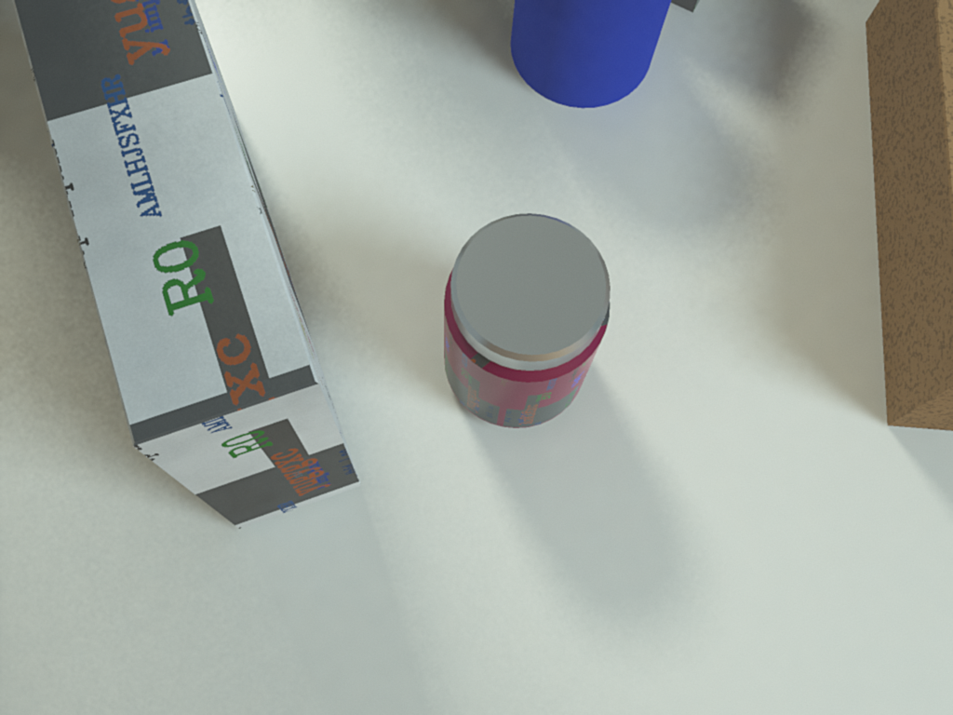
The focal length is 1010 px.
Tell me how far into the scene the box @ (183, 257) sits, measured from the camera. around 0.314m
I want to know how far the spot at (900, 308) is from the camera. around 0.468m
How much is the distance from the jar @ (524, 318) to the spot at (140, 117)? around 0.151m
Which of the jar @ (524, 318) and the spot at (691, 248) is at the front, depth-wise? the jar @ (524, 318)
Tell me the distance from the viewpoint to the spot at (140, 117). around 0.329m
